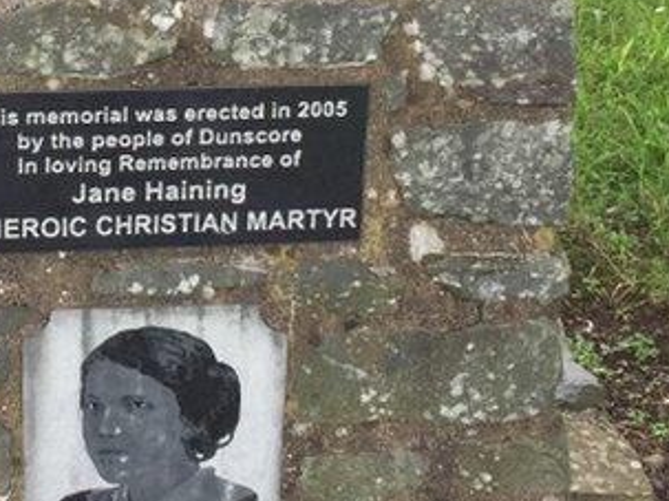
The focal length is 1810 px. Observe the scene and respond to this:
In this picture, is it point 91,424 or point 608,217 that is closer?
point 91,424

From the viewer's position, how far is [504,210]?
2584 millimetres

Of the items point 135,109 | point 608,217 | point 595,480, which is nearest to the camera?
point 135,109

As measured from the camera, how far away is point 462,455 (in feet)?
8.90

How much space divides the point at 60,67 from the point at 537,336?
2.63ft

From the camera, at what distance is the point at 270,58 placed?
96.1 inches

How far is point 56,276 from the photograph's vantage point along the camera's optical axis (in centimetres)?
248

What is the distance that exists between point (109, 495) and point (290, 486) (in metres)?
0.27

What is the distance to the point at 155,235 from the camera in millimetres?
2492

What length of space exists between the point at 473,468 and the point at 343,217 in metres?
0.45

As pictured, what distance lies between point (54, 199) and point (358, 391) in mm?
533

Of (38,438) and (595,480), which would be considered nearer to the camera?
(38,438)

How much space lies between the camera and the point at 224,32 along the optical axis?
2419 millimetres

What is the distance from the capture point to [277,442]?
8.70 ft

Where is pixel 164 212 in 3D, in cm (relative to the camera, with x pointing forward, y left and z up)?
(248, 23, 5)

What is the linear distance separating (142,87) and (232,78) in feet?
0.41

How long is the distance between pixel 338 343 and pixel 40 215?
47 centimetres

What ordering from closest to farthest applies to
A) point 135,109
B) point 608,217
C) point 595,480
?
point 135,109 < point 595,480 < point 608,217

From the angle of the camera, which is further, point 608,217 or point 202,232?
point 608,217

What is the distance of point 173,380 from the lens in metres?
2.58

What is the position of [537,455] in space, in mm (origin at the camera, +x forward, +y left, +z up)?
(2740, -295, -300)

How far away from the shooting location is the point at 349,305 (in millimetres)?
2588

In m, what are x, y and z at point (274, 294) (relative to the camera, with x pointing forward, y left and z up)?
(2.57, 0.08, -0.06)
